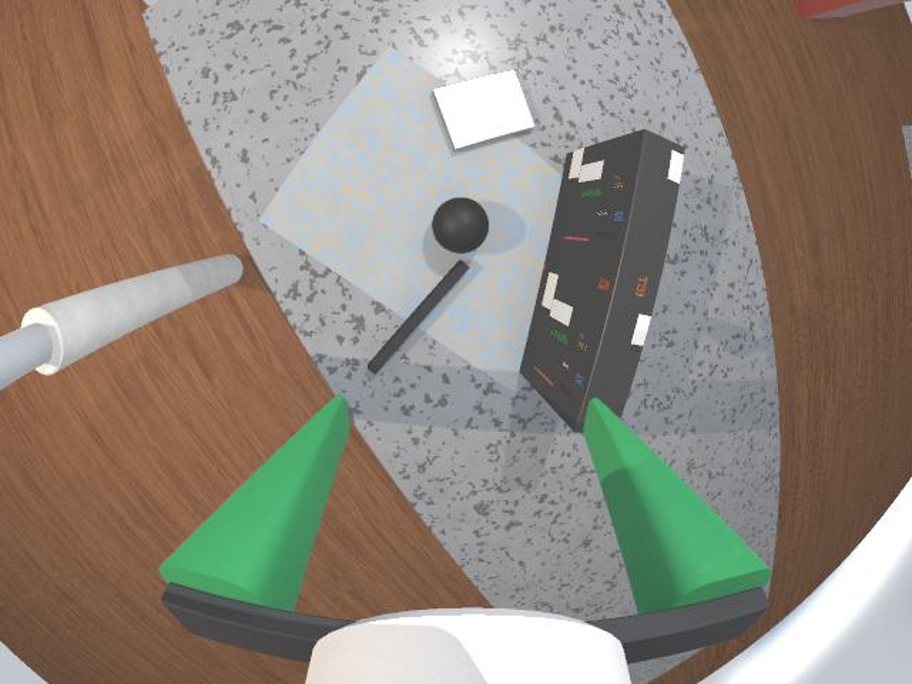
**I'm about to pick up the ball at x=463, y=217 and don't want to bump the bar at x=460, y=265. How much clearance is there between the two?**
1.1 cm.

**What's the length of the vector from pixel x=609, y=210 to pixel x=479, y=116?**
17.3 cm.

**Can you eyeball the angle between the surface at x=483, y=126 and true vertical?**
90°.

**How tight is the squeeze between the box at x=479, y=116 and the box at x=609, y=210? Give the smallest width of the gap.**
4.8 cm.

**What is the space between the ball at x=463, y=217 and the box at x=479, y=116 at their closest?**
5.3 cm.

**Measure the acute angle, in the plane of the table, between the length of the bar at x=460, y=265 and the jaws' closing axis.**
48°.

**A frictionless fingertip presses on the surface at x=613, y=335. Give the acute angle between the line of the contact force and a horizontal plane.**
90°.

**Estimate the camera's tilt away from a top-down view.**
19°.

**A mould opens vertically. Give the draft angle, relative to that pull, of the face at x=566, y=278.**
0°.

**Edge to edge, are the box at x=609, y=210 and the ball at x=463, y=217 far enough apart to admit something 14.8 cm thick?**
No.

